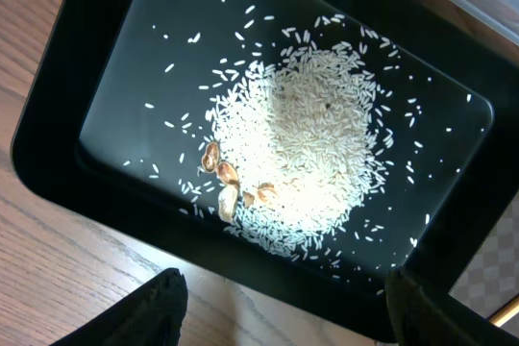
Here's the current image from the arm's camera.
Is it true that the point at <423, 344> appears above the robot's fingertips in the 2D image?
No.
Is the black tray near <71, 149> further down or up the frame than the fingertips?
Up.
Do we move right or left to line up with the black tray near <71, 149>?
Left.
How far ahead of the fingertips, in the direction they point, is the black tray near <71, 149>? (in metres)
0.118 metres.
